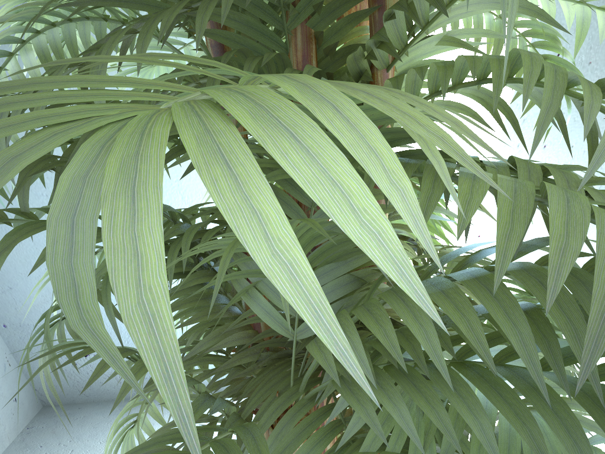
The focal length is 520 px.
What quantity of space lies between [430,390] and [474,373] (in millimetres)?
28

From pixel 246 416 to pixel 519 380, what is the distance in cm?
24

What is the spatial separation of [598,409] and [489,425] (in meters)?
0.05

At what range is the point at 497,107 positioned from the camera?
0.47 metres

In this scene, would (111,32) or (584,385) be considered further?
(111,32)

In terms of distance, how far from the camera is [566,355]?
0.31 meters

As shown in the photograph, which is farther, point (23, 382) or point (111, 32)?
point (23, 382)

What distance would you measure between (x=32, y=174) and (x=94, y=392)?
7.27 ft

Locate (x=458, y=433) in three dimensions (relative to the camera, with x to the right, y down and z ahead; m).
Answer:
(0.11, 0.15, 0.37)

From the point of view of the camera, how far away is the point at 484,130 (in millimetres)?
207

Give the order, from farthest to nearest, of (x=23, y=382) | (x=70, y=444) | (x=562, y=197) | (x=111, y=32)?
1. (x=23, y=382)
2. (x=70, y=444)
3. (x=111, y=32)
4. (x=562, y=197)

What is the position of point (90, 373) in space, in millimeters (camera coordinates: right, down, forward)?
(-913, 630, 2258)

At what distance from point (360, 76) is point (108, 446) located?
62cm

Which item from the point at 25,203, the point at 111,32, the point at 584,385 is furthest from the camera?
the point at 25,203

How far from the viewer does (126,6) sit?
48cm

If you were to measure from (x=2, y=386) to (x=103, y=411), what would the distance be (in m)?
0.45

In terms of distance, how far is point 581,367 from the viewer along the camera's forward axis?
0.20m

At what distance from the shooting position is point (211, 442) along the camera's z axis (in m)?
0.37

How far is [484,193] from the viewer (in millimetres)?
263

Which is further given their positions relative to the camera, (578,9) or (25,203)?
(578,9)

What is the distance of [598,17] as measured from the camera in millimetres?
667

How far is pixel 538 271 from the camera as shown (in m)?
0.27

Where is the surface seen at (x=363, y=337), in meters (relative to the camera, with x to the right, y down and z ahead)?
(0.05, 0.10, 0.45)
